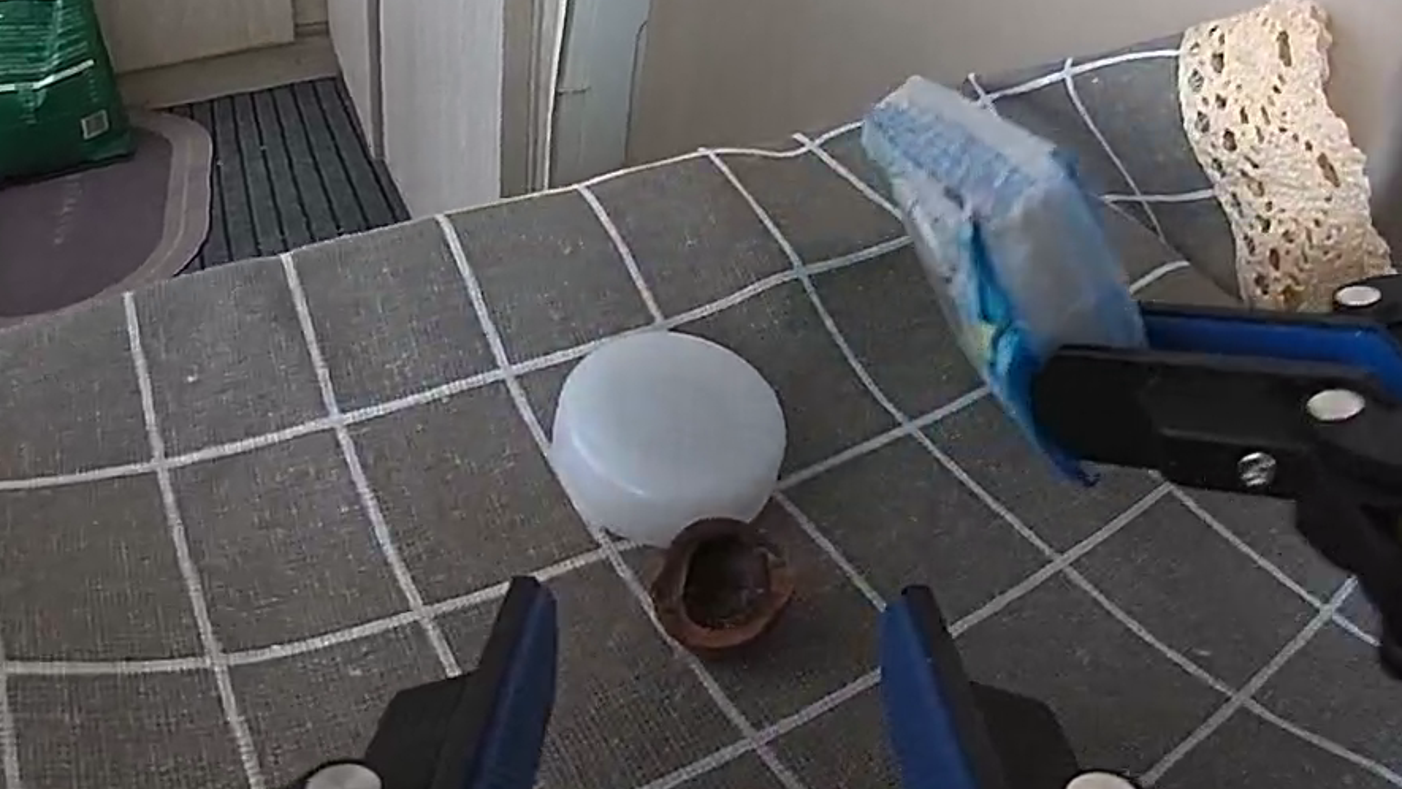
To get the translucent white lid onto the brown nutshell, is the required image direction down or up?
=> down
Does the brown nutshell measure under 4 centimetres across? (yes/no)
=> yes
